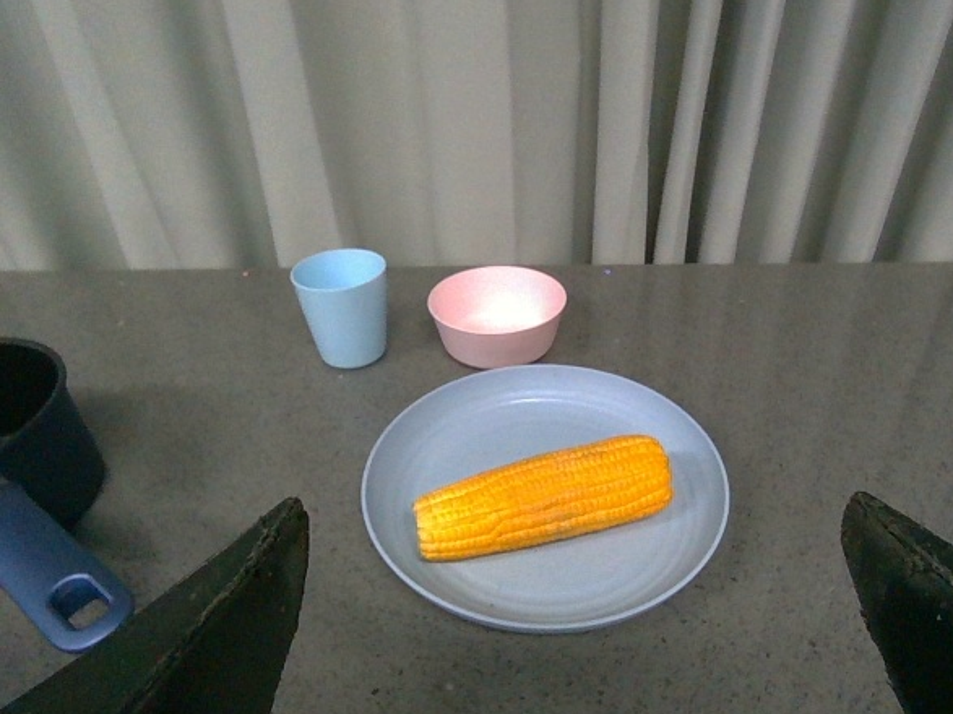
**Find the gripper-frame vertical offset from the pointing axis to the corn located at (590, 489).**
0.175 m down

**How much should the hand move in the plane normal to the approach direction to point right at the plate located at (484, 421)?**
0.035 m to the left / 0.202 m down

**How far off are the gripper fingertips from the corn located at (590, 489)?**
about 0.274 m

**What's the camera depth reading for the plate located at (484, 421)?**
about 0.475 m

